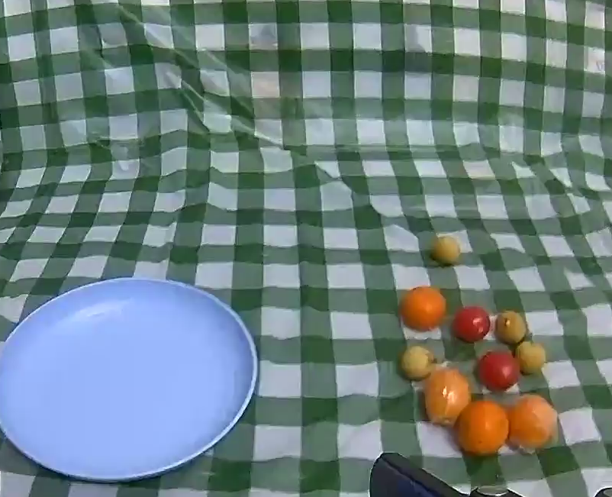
From the look of it, point x=295, y=183 is 61.9 cm from the camera.
The distance from the camera to point x=191, y=253 is 53.2 cm.
From the viewpoint of this photo, point x=492, y=153 is 67.3 cm away.
The range from the camera to point x=52, y=152 is 64.1 cm.
The camera's distance to point x=531, y=122 comes out to 67.9 cm.
Of point x=91, y=301 and point x=70, y=175, the one nearer the lens is point x=91, y=301.
